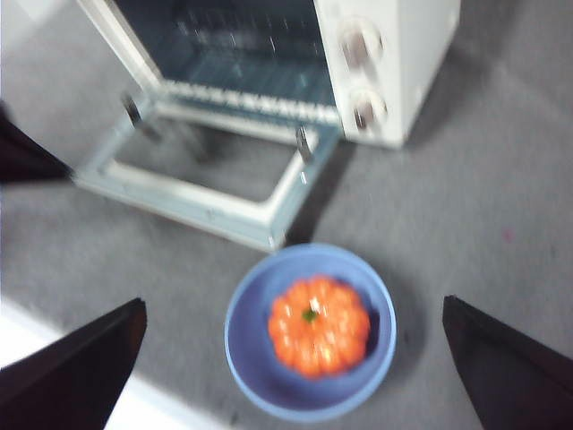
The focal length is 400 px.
jaws-to-pumpkin located at (317, 325) translation (m) ... right by 0.018, down by 0.121, forward by 0.155
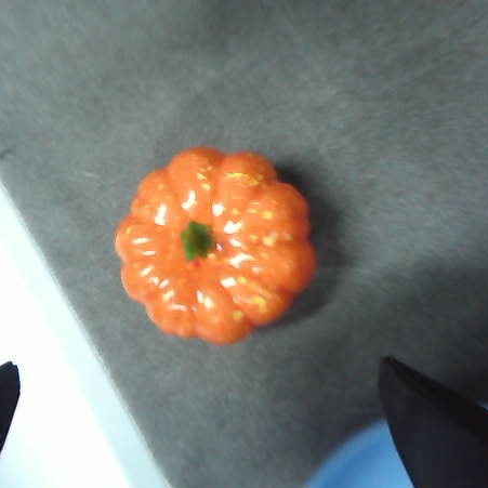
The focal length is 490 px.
jaws-to-pumpkin located at (213, 244) translation (m) ... right by 0.005, up by 0.009, forward by 0.074
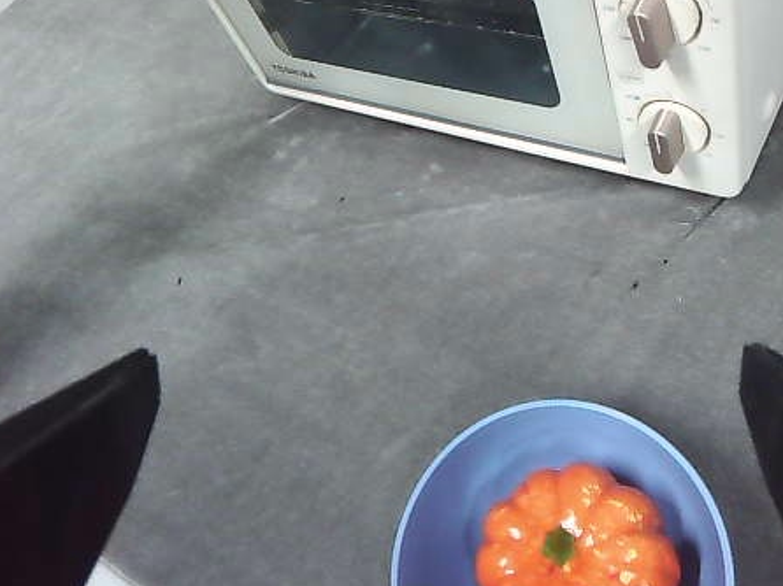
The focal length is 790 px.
jaws-to-pumpkin located at (580, 546) translation (m) ... right by 0.051, down by 0.175, forward by 0.136
